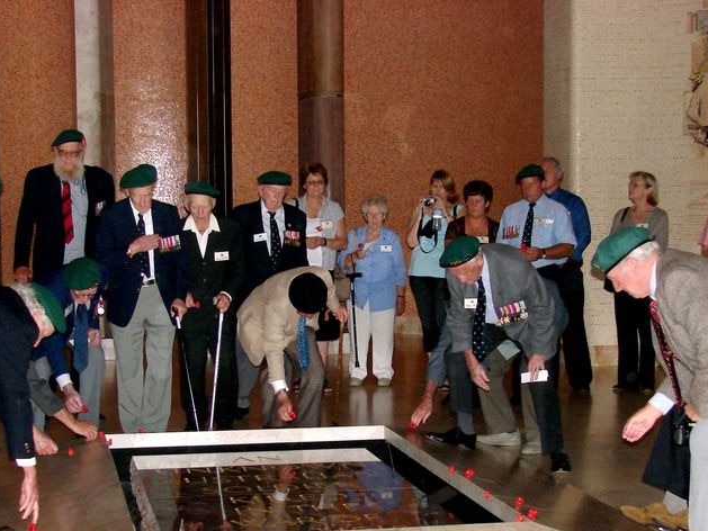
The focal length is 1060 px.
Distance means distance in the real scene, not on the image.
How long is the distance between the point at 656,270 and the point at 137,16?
8.70 m

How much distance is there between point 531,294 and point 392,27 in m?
6.65

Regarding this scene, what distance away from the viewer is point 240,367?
26.3ft

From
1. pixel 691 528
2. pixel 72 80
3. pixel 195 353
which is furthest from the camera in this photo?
pixel 72 80

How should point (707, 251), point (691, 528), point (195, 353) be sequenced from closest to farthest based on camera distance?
point (691, 528) < point (195, 353) < point (707, 251)

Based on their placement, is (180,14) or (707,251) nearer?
(707,251)

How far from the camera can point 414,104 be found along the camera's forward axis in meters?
12.4

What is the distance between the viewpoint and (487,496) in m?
5.41

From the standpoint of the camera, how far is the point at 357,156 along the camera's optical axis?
40.4ft

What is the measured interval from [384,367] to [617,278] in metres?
5.33

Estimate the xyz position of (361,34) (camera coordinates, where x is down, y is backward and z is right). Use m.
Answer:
(-2.66, -12.22, 0.09)

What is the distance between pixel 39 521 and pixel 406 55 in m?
8.45

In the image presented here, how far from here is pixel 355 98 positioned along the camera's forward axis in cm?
1224

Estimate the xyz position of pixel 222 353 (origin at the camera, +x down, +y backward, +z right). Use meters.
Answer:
(0.62, -7.46, -0.92)

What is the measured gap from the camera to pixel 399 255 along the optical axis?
9.35 m

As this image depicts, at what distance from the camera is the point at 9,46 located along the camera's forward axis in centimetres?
1102

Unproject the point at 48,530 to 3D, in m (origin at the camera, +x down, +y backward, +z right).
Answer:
(1.20, -4.81, -1.38)

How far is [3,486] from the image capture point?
5.75 meters

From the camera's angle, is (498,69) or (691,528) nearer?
(691,528)

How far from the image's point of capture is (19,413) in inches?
174

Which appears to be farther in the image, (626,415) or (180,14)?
(180,14)

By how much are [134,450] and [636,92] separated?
20.7ft

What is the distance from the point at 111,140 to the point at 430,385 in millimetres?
5662
